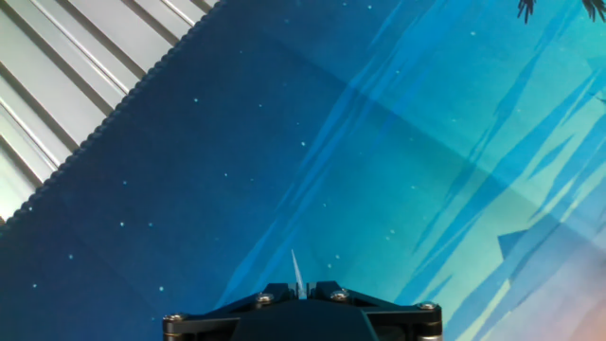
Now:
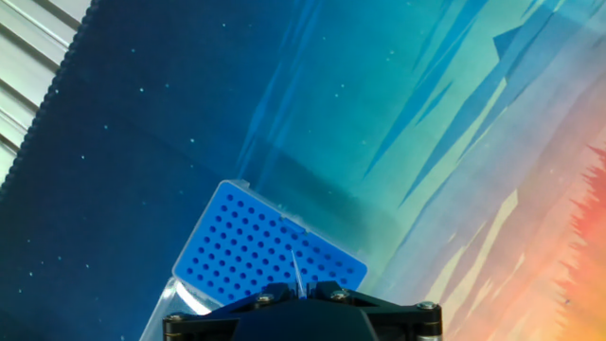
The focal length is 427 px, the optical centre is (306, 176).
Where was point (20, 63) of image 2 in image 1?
[2, 173]
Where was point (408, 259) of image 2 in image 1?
out of view
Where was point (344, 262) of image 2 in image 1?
out of view
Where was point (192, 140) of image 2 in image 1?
[162, 289]
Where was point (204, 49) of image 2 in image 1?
[199, 195]
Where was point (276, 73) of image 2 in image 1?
[269, 232]
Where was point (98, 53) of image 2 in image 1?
[87, 179]
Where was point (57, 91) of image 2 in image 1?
[31, 209]
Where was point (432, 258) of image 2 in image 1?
out of view
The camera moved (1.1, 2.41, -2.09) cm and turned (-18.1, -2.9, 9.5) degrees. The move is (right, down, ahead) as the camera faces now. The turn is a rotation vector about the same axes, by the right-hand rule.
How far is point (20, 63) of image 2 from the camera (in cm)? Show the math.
Same point in image 1: (2, 173)
Lens distortion: small
Without the rotation = (2, 173) rotated by (18.1, 2.9, -9.5) degrees = (16, 86)
Shift in y = 86 - 63 = 23 px
Pixels from centre = 86 - 176 = -90 px
Depth = (focal length * move down - pixels from centre * move ahead) / shift = (427 * 2.41 - (-90) * (-2.09)) / 23 = (1029.07 - 188.1) / 23 = 840.97 / 23 = 36.6 cm
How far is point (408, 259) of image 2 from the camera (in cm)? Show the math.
Same point in image 1: out of view, so can't triangulate
Depth ≈ 32.0 cm
